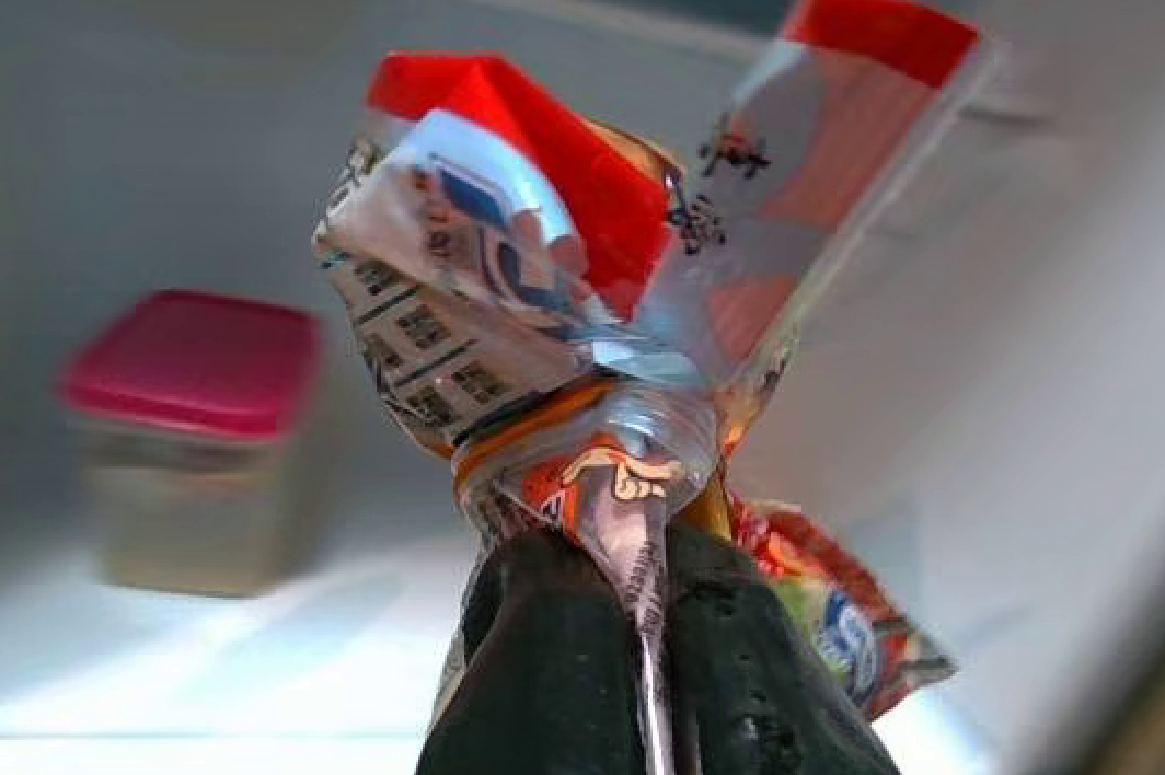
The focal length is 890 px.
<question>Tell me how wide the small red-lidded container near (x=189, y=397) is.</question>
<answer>5.8 centimeters.</answer>
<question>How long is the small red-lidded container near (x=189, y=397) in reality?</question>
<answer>9.6 centimeters.</answer>
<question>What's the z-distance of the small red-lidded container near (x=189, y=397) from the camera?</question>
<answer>24.0 centimeters.</answer>
